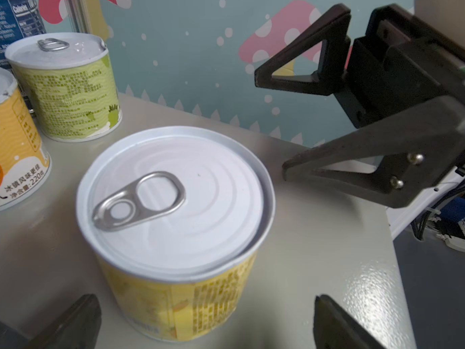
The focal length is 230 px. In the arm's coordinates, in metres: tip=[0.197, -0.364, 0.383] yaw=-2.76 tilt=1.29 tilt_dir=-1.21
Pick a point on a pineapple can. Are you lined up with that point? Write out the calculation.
Pineapple can: pixel (174, 230)
Going straight down, the gripper lands at: (202, 310)
Gap right in the picture ≈ -0.012 m
Gap up in the picture ≈ 0.011 m
Picture right, in the arm's axes = (cos(yaw), sin(yaw)) = (cos(-2.76), sin(-2.76)) = (-0.928, -0.372)
Picture up, in the arm's axes = (-sin(yaw), cos(yaw)) = (0.372, -0.928)
Move = gap right × picture right + gap up × picture up = -0.012 × (-0.928, -0.372) + 0.011 × (0.372, -0.928) = (0.015, -0.006) m
Goal = tip + move = (0.197, -0.364) + (0.015, -0.006) = (0.212, -0.370) m
Distance to move = √(0.015² + (-0.006)²) = 0.016 m
Lined up (within 0.02 m)? 0.016 < 0.02, so yes
